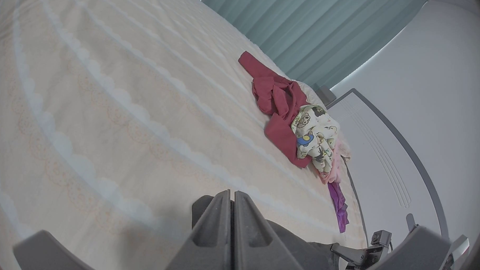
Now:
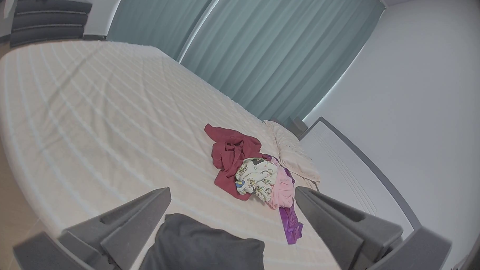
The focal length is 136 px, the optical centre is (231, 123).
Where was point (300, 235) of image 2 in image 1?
[347, 222]
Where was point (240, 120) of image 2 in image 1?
[272, 69]
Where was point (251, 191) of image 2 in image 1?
[316, 153]
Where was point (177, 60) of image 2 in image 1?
[195, 1]
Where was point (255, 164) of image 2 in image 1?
[316, 115]
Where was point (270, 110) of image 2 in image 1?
[297, 71]
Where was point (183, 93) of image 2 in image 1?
[207, 20]
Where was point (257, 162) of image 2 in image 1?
[319, 113]
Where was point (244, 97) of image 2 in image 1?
[270, 51]
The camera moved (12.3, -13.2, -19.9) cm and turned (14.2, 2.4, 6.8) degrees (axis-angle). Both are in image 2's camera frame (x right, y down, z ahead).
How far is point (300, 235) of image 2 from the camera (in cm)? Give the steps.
In image 1: (347, 222)
Lens distortion: too large to triangulate
Depth ≈ 43.8 cm
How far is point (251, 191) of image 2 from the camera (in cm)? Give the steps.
In image 1: (316, 153)
Lens distortion: too large to triangulate
Depth ≈ 45.9 cm
